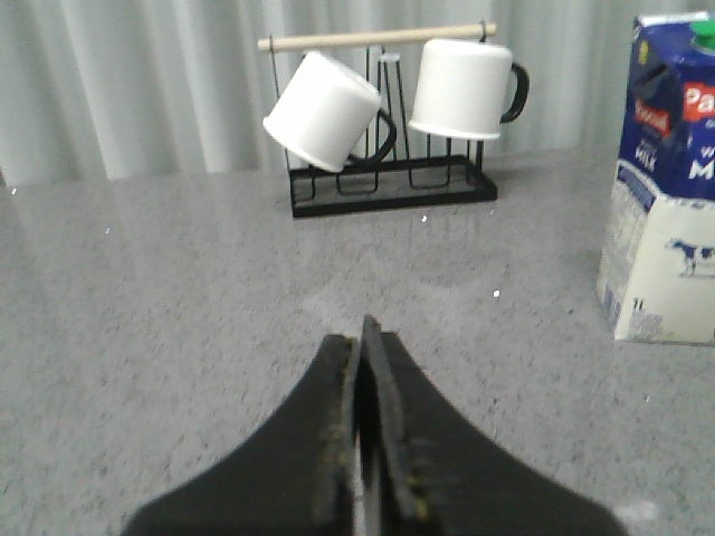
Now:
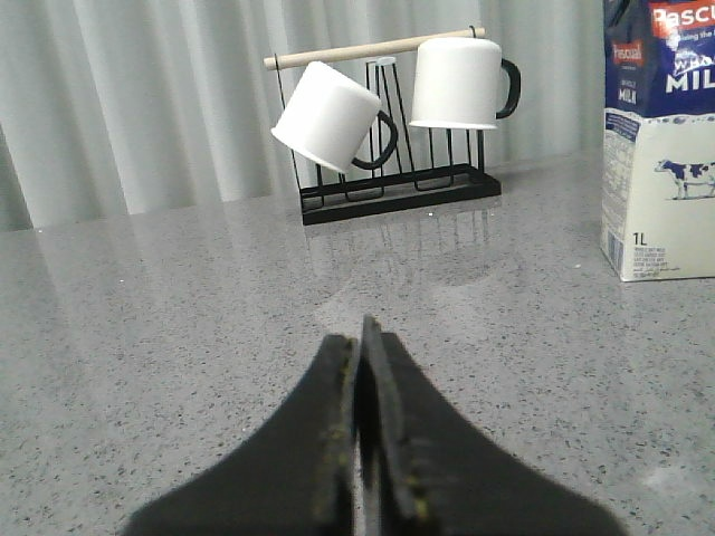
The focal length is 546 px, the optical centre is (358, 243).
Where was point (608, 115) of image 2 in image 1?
[621, 168]
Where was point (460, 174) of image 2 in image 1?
[456, 166]
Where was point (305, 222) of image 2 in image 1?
[295, 214]
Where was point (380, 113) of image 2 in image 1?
[379, 111]
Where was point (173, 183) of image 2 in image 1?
[156, 149]
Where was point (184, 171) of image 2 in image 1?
[168, 137]
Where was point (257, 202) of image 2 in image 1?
[244, 178]
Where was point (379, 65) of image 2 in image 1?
[381, 61]
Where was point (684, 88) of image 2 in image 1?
[708, 177]
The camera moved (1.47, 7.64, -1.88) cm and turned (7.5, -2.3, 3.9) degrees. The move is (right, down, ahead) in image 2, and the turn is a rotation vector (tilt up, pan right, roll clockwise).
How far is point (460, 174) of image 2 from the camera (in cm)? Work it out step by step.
Same point in image 1: (456, 166)
Lens distortion: small
Corrected for the turn = (456, 166) rotated by (-7.5, 2.3, -3.9) degrees = (475, 230)
Shift in y = 230 - 174 = 56 px
Pixels from centre = 230 - 243 = -13 px
Depth = (focal length * move down - pixels from centre * move ahead) / shift = (546 * 7.64 - (-13) * (-1.88)) / 56 = (4171.44 - 24.44) / 56 = 4147 / 56 = 74.1 cm
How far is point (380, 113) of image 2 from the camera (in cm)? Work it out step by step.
Same point in image 1: (379, 111)
Lens distortion: small
Corrected for the turn = (379, 111) rotated by (-7.5, 2.3, -3.9) degrees = (394, 183)
Shift in y = 183 - 113 = 70 px
Pixels from centre = 183 - 243 = -60 px
Depth = (focal length * move down - pixels from centre * move ahead) / shift = (546 * 7.64 - (-60) * (-1.88)) / 70 = (4171.44 - 112.8) / 70 = 4058.64 / 70 = 58.0 cm
